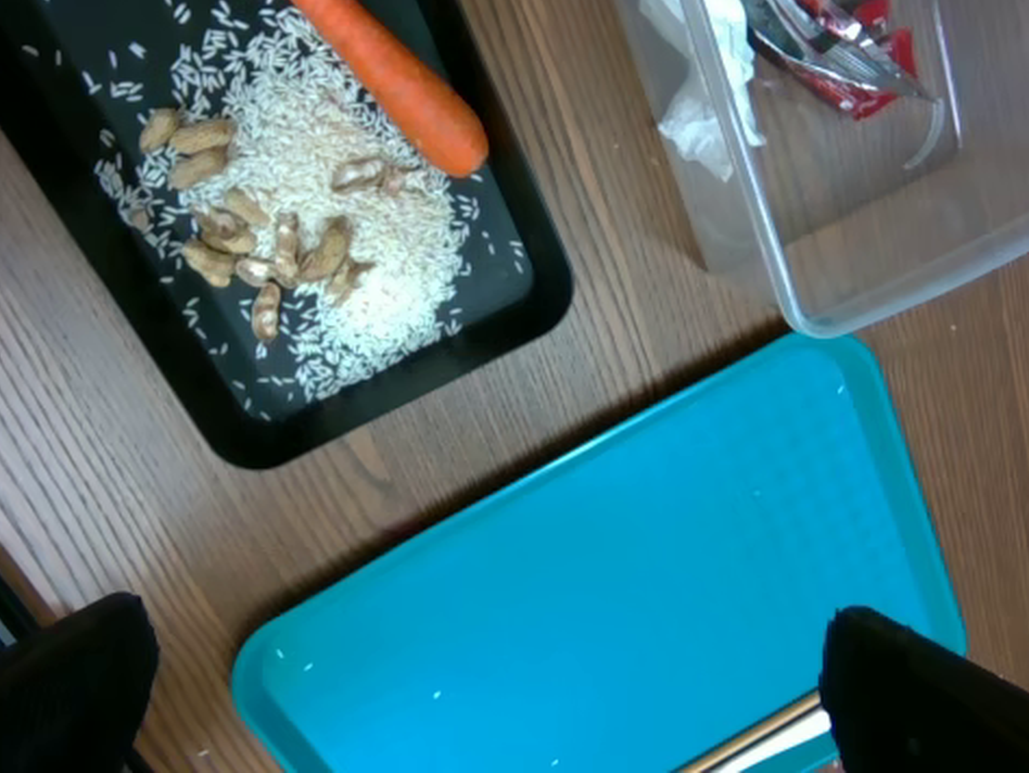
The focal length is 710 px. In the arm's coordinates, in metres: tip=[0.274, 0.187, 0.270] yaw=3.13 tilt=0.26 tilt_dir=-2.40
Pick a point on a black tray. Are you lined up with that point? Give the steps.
Black tray: at (511, 305)
Where the gripper would land: (386, 304)
Error right in the image: about 0.064 m
Error up in the image: about -0.002 m
Image right, in the arm's axes = (cos(yaw), sin(yaw)) = (cos(3.13), sin(3.13)) = (-1.000, 0.012)
Image up, in the arm's axes = (-sin(yaw), cos(yaw)) = (-0.012, -1.000)
Move = error right * image right + error up * image up = 0.064 * (-1.000, 0.012) + (-0.002) * (-0.012, -1.000) = (-0.064, 0.003) m
New position = tip + move = (0.274, 0.187) + (-0.064, 0.003) = (0.210, 0.190) m
Length of the move = sqrt((-0.064)^2 + 0.003^2) = 0.064 m
Lined up (within 0.02 m)? 0.064 >= 0.02, so no
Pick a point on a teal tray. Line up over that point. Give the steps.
Teal tray: at (582, 632)
Where the gripper would land: (386, 304)
Error right in the image: about 0.113 m
Error up in the image: about -0.206 m
Image right, in the arm's axes = (cos(yaw), sin(yaw)) = (cos(3.13), sin(3.13)) = (-1.000, 0.012)
Image up, in the arm's axes = (-sin(yaw), cos(yaw)) = (-0.012, -1.000)
Move = error right * image right + error up * image up = 0.113 * (-1.000, 0.012) + (-0.206) * (-0.012, -1.000) = (-0.111, 0.207) m
New position = tip + move = (0.274, 0.187) + (-0.111, 0.207) = (0.163, 0.394) m
Length of the move = sqrt((-0.111)^2 + 0.207^2) = 0.235 m
Already lined up (within 0.02 m)? 0.235 >= 0.02, so no
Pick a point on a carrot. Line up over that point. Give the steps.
Carrot: at (433, 113)
Where the gripper would land: (386, 304)
Error right in the image: about 0.022 m
Error up in the image: about 0.087 m
Image right, in the arm's axes = (cos(yaw), sin(yaw)) = (cos(3.13), sin(3.13)) = (-1.000, 0.012)
Image up, in the arm's axes = (-sin(yaw), cos(yaw)) = (-0.012, -1.000)
Move = error right * image right + error up * image up = 0.022 * (-1.000, 0.012) + 0.087 * (-0.012, -1.000) = (-0.023, -0.087) m
New position = tip + move = (0.274, 0.187) + (-0.023, -0.087) = (0.251, 0.100) m
Length of the move = sqrt((-0.023)^2 + (-0.087)^2) = 0.090 m
Already lined up (within 0.02 m)? 0.090 >= 0.02, so no
